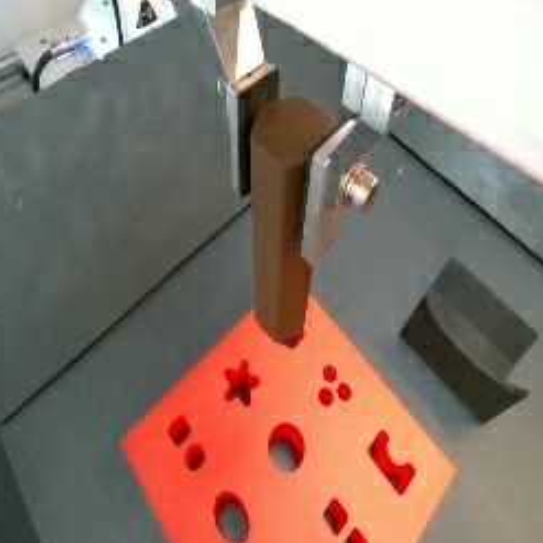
I'd like the distance from the camera to the spot at (100, 379). Use inches.
15.5
Not the pixel distance, the real one: how far is the spot at (119, 73) from the red board at (284, 414) in inches?
13.7
So how far away from us is the red board at (284, 414) in this picture in inches?
13.5
I want to know how far the spot at (451, 289) is from the spot at (284, 181). Use inches.
16.1
Roughly how much farther back than the spot at (53, 418) is the spot at (451, 289) in inches?
3.5
Please determine how far apart the spot at (102, 311) and the spot at (159, 361) are. Use inches.
3.3
Is the spot at (284, 181) in front of the spot at (159, 361), as seen from the camera? (Y/N)
Y
